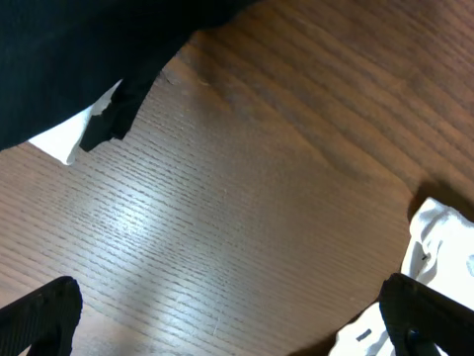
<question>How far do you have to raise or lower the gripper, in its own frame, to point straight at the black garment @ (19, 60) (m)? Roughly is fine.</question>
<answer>Go 0.06 m up.</answer>
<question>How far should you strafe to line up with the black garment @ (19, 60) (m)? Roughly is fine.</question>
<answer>For the black garment @ (19, 60): 0.07 m left.</answer>
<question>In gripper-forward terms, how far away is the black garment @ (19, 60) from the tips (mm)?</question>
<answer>It's 36 mm.</answer>
